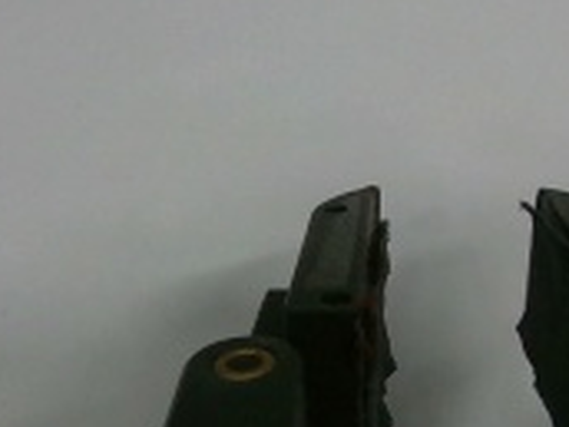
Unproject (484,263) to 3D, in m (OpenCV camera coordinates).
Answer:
(0.046, 0.011, 0.159)

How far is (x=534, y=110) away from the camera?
181 millimetres

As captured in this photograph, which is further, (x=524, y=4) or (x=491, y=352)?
(x=524, y=4)

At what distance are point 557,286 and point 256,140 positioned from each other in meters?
0.103

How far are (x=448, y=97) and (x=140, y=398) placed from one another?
104mm

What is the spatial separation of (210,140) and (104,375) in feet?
0.200

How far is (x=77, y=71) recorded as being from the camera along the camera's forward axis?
0.633ft

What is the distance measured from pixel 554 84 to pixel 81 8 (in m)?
0.129

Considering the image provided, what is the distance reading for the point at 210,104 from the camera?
185mm

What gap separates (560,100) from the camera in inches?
7.20

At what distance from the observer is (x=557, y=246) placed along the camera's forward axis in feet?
0.289

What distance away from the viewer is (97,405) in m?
0.147

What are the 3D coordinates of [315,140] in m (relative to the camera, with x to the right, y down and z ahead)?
(0.008, -0.018, 0.178)

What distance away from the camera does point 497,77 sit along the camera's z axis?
188mm

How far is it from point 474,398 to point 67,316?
0.087m

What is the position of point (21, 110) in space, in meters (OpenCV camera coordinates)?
(-0.063, -0.025, 0.187)

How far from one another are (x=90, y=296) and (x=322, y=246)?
0.084m

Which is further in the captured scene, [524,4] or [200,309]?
[524,4]

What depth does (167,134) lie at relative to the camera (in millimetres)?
181

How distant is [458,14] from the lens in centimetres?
20.0
